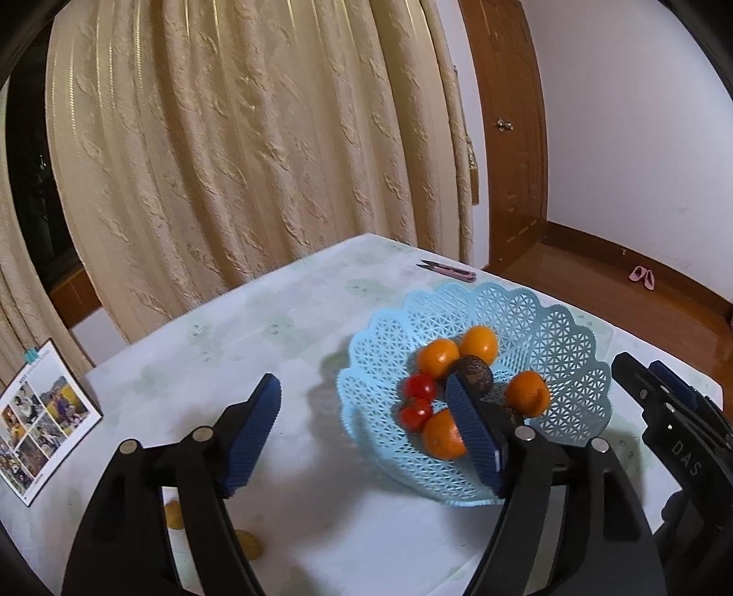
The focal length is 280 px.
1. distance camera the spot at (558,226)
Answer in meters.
1.917 m
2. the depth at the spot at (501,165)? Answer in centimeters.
132.4 cm
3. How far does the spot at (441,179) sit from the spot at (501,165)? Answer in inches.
31.5 in
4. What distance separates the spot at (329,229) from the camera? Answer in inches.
32.3 in
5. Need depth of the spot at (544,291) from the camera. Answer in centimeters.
153.0 cm
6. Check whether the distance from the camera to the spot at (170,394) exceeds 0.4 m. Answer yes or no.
no
